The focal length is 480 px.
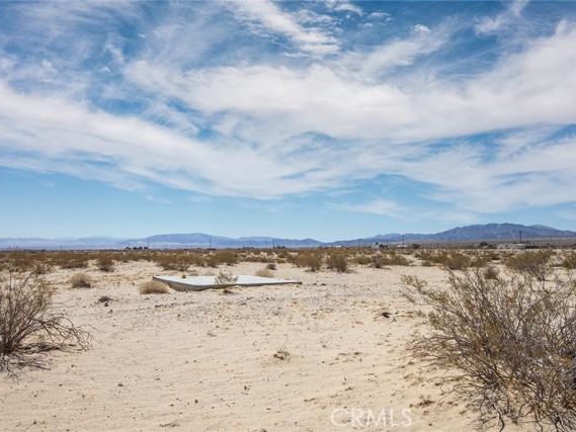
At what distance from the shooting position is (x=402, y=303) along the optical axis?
12.9m

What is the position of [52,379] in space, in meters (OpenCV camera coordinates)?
(-3.14, 2.19, 6.52)

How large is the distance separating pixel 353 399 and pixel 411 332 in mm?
3693

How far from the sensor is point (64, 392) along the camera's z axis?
6.10 meters

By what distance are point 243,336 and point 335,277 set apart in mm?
13978

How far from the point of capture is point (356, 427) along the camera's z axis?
4785 mm

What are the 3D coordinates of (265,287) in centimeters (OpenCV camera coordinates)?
(-77, 252, 1691)

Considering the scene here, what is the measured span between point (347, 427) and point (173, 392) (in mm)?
2394

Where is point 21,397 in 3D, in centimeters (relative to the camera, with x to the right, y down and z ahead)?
(-320, 219, 590)

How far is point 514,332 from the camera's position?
4754 mm

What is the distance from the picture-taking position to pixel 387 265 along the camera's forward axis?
30977mm

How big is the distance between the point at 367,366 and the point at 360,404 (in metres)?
1.42

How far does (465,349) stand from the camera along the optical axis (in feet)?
17.1

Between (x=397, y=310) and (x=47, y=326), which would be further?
(x=397, y=310)

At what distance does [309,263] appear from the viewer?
2759 centimetres

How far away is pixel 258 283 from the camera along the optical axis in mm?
17436

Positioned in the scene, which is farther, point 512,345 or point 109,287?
point 109,287

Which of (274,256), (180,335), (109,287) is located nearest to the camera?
(180,335)

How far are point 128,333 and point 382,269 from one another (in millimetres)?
20228

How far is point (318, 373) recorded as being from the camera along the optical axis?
21.5ft

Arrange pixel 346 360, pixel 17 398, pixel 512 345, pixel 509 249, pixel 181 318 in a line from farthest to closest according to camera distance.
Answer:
pixel 509 249 → pixel 181 318 → pixel 346 360 → pixel 17 398 → pixel 512 345

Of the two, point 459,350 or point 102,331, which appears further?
point 102,331

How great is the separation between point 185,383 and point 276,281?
38.3ft
